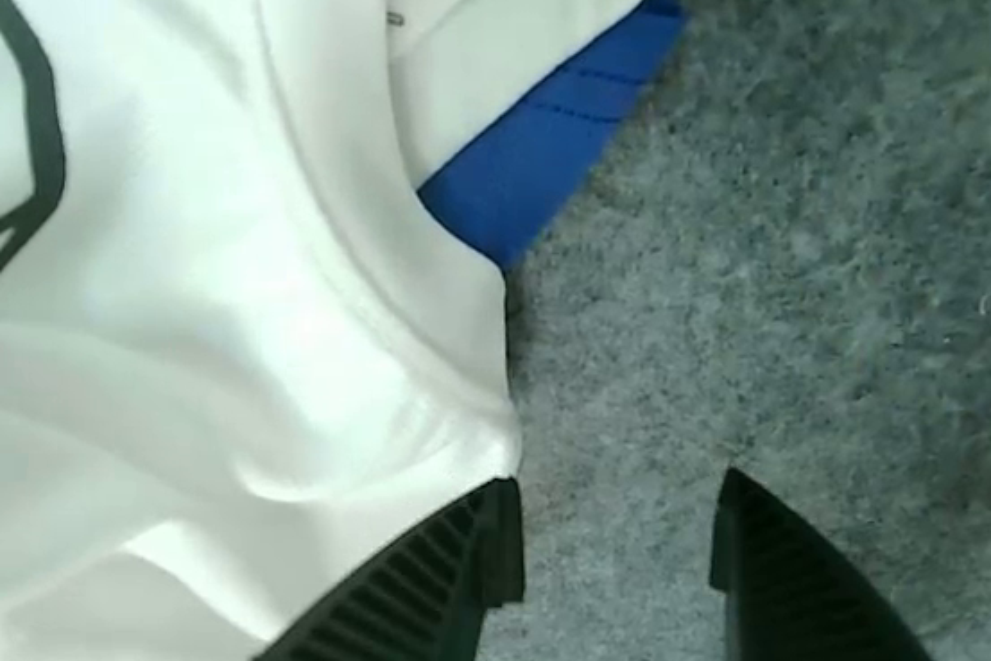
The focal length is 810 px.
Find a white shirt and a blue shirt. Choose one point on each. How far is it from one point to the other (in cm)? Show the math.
White shirt: at (196, 294), depth: about 12.4 cm
Blue shirt: at (556, 135), depth: about 13.1 cm
Offset in the image plane: about 6.1 cm
Depth offset = 13.1 - 12.4 = 0.7 cm
Total distance = sqrt(offset in the image plane^2 + depth offset^2) = sqrt(6.1^2 + 0.7^2) = 6.1 cm
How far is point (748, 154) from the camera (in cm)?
15.0
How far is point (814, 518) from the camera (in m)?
0.203
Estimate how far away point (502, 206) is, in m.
0.136
